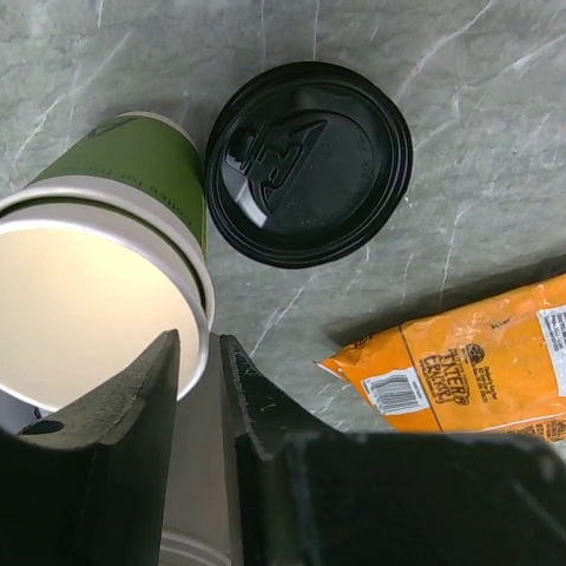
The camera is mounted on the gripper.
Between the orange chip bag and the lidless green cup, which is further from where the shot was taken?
the orange chip bag
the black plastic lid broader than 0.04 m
yes
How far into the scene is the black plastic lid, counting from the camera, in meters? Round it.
0.21 m
